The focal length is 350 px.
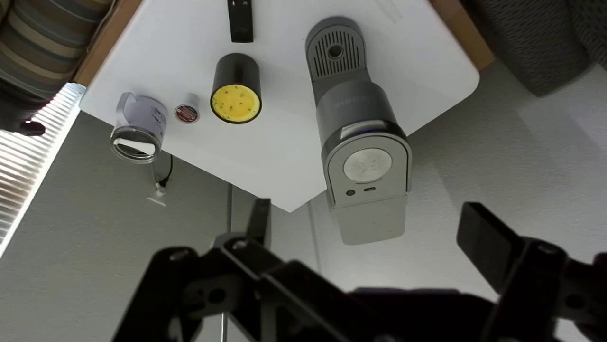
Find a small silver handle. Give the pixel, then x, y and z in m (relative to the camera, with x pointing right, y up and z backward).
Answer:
(363, 128), at (0.070, 0.053, -0.412)

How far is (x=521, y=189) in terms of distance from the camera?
80.5cm

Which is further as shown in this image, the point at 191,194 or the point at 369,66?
the point at 191,194

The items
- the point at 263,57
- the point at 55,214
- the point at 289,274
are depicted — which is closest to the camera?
the point at 289,274

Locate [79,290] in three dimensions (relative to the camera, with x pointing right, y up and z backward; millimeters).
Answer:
(-606, -320, -943)

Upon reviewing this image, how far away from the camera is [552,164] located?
78.4 centimetres

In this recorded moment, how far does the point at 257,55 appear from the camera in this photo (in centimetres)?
65.5

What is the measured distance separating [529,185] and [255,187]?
670 mm

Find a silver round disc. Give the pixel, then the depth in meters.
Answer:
[367,164], 0.442 meters

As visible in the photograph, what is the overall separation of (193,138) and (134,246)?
518 mm

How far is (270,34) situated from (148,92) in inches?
10.77

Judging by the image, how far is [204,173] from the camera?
4.645ft

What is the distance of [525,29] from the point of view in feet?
2.315

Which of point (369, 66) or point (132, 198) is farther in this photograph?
point (132, 198)

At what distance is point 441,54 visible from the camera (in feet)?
2.214

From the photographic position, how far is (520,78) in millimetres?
829

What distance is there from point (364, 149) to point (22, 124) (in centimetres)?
107.6

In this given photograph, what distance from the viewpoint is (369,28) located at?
2.059 ft

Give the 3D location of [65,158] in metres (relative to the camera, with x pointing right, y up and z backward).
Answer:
(-0.720, 0.043, -1.054)
